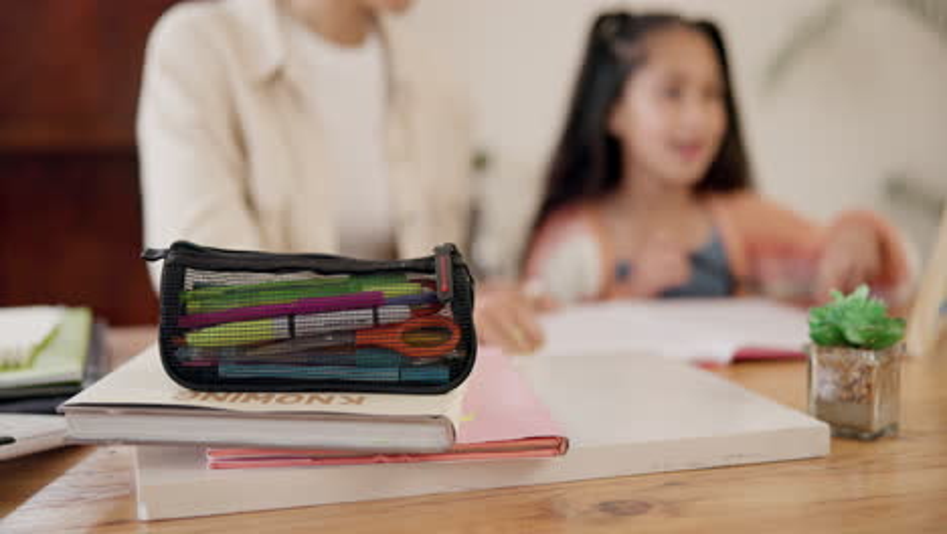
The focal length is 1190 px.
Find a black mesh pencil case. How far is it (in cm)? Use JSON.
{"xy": [316, 322], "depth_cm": 72.3}
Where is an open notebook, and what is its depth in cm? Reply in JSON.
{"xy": [680, 330], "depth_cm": 126.5}
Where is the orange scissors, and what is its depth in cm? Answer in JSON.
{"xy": [399, 336], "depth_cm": 72.0}
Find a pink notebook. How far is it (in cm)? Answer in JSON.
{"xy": [478, 431], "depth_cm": 73.3}
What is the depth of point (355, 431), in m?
0.693
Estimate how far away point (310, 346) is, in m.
0.725
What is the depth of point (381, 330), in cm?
72.1
